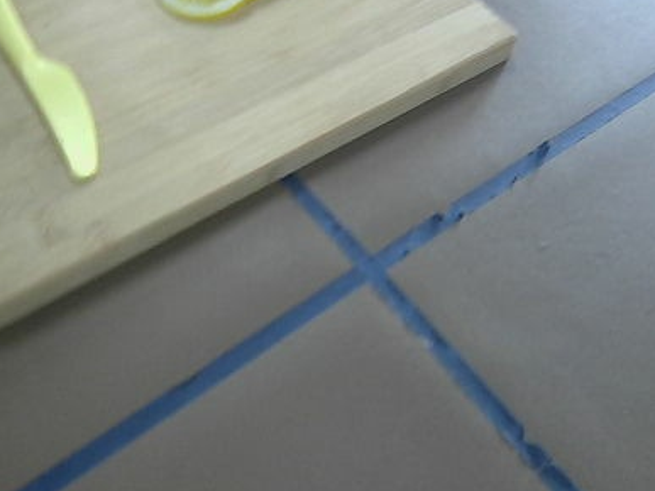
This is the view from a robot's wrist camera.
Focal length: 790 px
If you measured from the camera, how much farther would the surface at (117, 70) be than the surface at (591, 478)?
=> Roughly 3.0 inches.
